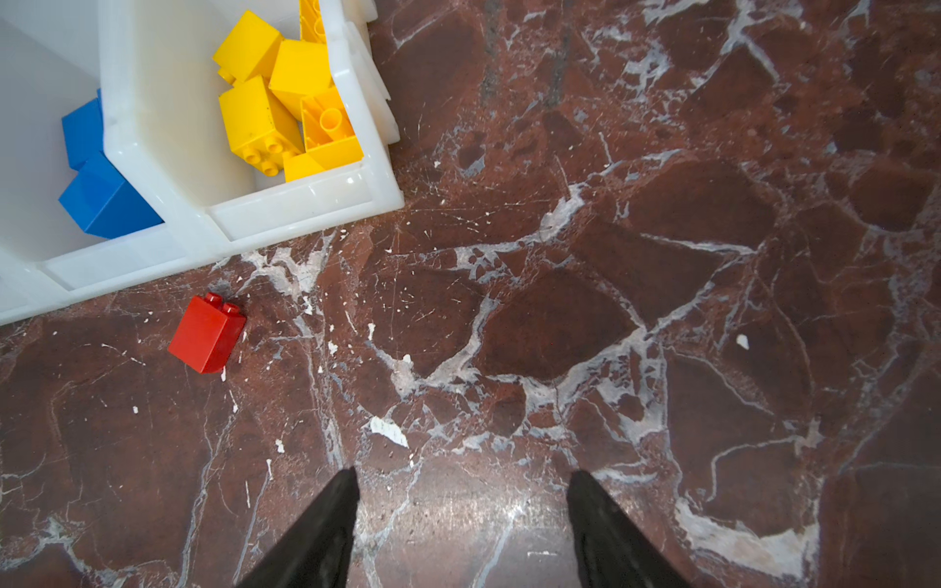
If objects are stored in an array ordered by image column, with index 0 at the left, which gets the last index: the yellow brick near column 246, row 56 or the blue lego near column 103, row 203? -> The yellow brick
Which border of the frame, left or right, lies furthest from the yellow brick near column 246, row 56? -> Right
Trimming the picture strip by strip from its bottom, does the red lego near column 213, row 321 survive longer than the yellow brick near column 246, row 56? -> No
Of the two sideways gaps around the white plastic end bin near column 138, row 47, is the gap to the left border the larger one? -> No
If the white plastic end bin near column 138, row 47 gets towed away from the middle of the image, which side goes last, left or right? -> Right
